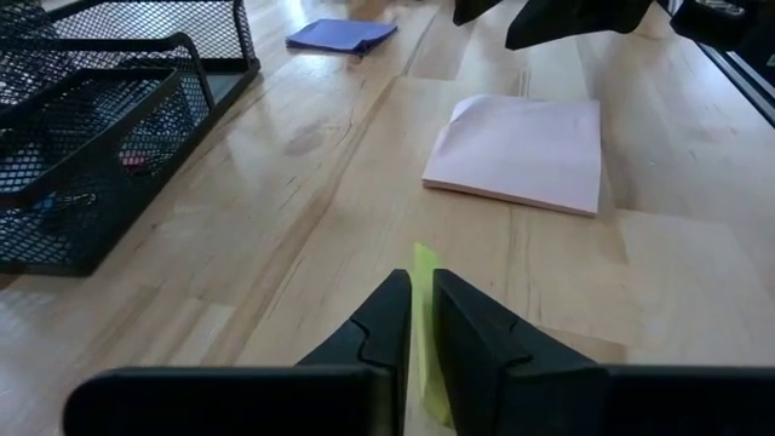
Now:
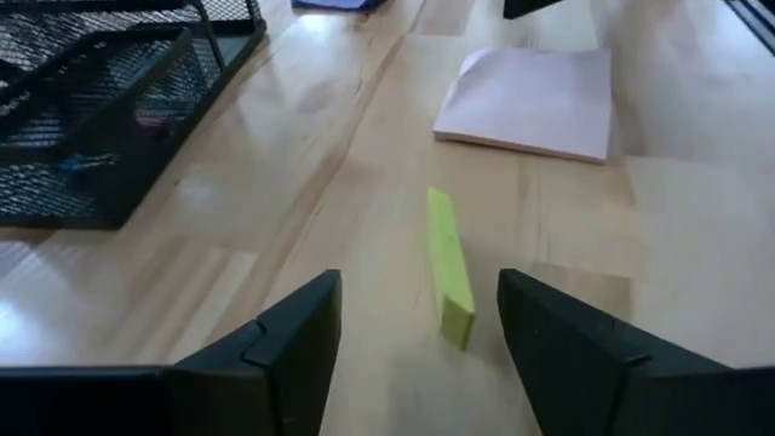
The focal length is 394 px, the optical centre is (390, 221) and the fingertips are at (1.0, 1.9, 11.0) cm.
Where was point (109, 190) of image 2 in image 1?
[82, 232]
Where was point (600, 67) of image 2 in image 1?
[588, 118]
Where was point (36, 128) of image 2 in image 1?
[10, 166]
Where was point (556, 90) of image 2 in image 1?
[546, 140]
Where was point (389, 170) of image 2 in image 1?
[376, 217]
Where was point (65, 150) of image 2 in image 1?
[37, 193]
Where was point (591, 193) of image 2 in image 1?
[583, 247]
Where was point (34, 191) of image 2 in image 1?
[2, 233]
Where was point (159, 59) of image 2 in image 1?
[146, 98]
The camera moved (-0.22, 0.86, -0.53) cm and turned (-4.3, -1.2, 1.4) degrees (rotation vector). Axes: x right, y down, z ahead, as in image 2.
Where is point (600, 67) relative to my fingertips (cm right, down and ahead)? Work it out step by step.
Same point in image 1: (588, 118)
Lens distortion: small, but the shift is too small to rely on once the turn is undone
Depth ≈ 21.2 cm
Right of the camera ≈ 11.4 cm
Down from the camera ≈ -8.4 cm
From the fingertips = (right, down, depth) - fingertips = (11.4, -8.4, 21.2) - (1.0, 1.9, 11.0) = (10.4, -10.3, 10.2) cm
Between the fingers? no
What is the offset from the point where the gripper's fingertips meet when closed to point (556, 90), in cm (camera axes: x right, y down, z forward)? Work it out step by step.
Same point in image 1: (546, 140)
Lens distortion: small
With the camera's turn undone = (546, 140) rotated by (4.3, 1.2, -1.4) degrees = (556, 104)
Shift in y = 104 - 90 = 14 px
Pixels from centre = 104 - 221 = -117 px
Depth = (focal length × move down - pixels from centre × move ahead) / shift = (394 × 0.86 - (-117) × (-0.53)) / 14 = (338.84 - 62.01) / 14 = 276.83 / 14 = 19.8 cm
Right of the camera = (x - centre x) × depth / focal length = (556 - 390) × 19.8 / 394 = 8.3 cm
Down from the camera = (y - centre y) × depth / focal length = (90 - 221) × 19.8 / 394 = -6.6 cm
From the fingertips = (right, down, depth) - fingertips = (8.3, -6.6, 19.8) - (1.0, 1.9, 11.0) = (7.3, -8.5, 8.8) cm
Between the fingers? no
